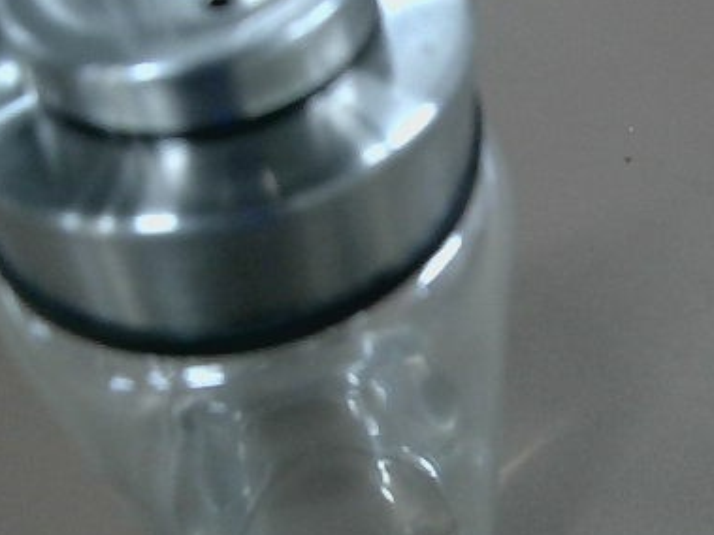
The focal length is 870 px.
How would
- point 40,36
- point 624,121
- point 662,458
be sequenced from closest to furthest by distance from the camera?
point 40,36 < point 662,458 < point 624,121

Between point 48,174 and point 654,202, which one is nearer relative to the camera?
point 48,174

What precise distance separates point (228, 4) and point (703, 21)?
29.6cm

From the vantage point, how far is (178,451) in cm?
10.7

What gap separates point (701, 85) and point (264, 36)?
0.882ft

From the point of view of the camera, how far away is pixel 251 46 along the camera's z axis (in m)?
0.071

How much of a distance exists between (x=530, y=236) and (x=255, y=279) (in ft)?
0.664

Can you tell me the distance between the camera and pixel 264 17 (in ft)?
0.236

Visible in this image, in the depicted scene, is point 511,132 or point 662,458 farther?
point 511,132

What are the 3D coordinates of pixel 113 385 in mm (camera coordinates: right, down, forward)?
(-26, 12, 95)

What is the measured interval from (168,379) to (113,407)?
11 mm

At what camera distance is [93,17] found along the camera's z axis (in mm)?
73

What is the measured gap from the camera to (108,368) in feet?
0.298

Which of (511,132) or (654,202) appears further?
(511,132)

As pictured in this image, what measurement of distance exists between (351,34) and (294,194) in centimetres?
1.5

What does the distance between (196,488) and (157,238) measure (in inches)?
1.93

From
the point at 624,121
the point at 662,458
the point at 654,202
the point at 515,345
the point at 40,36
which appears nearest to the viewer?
the point at 40,36

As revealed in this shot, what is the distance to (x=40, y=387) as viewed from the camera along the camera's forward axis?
251 millimetres

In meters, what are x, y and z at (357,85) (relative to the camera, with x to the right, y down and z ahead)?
(0.000, -0.016, 0.078)

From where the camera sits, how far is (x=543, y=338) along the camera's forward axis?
247 millimetres

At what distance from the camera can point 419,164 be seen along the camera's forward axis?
0.272 ft

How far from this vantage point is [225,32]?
7.1 centimetres

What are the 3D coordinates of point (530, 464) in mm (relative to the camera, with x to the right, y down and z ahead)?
(45, 51, 226)
